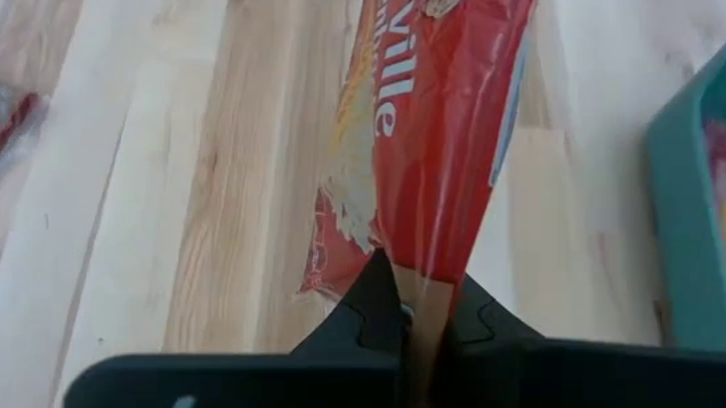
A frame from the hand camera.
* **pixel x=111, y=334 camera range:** 20.4 cm
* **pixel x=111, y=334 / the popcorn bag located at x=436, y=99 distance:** 20.3 cm
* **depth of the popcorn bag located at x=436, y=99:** 7.3 cm
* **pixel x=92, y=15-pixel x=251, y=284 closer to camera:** Pixel x=251, y=284
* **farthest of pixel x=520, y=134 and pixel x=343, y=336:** Pixel x=520, y=134
